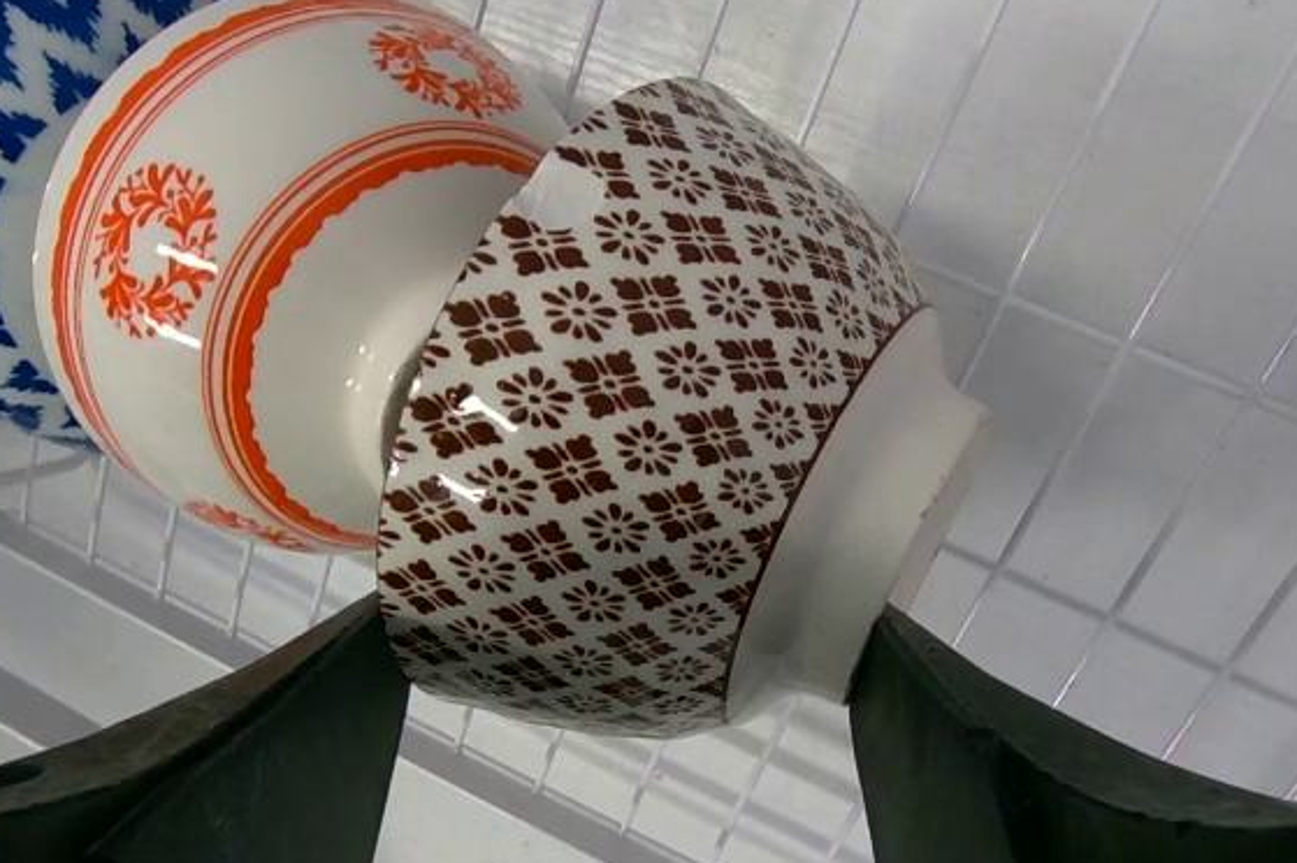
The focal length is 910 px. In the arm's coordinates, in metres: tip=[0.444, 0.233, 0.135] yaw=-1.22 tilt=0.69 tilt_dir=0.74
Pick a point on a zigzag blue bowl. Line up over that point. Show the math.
Zigzag blue bowl: pixel (15, 35)
Going straight down, the gripper lands at: (626, 613)
Offset right in the image ≈ -0.098 m
Offset up in the image ≈ 0.091 m
Image right, in the arm's axes = (cos(yaw), sin(yaw)) = (cos(-1.22), sin(-1.22)) = (0.344, -0.939)
Image up, in the arm's axes = (-sin(yaw), cos(yaw)) = (0.939, 0.344)
Move = offset right * image right + offset up * image up = -0.098 * (0.344, -0.939) + 0.091 * (0.939, 0.344) = (0.052, 0.123) m
New position = tip + move = (0.444, 0.233) + (0.052, 0.123) = (0.496, 0.356) m
Length of the move = sqrt(0.052^2 + 0.123^2) = 0.134 m
Lined up to begin with (within 0.02 m)? 0.134 >= 0.02, so no
